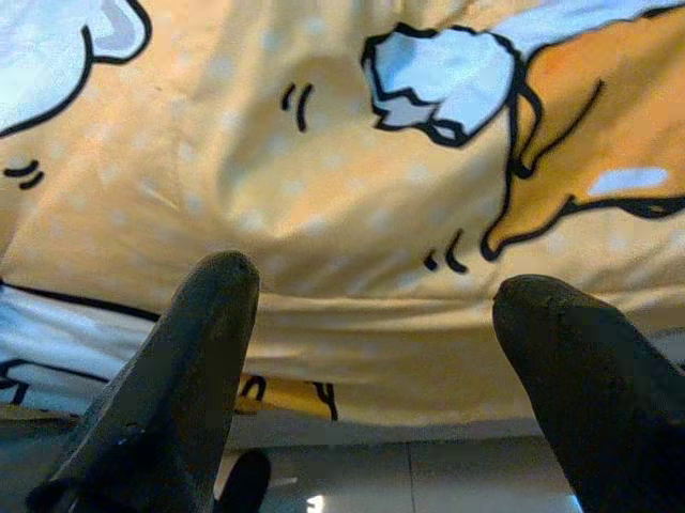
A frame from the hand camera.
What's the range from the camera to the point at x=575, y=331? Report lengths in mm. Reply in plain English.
About 75 mm.
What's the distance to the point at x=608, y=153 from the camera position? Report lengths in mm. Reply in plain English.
The depth is 236 mm.
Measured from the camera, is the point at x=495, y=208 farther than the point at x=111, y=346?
No
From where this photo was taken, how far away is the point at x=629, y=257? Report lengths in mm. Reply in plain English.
233 mm from the camera.
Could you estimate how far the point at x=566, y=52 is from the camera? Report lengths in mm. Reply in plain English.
Depth: 232 mm.
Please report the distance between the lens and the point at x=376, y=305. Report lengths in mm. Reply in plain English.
It's 249 mm away.
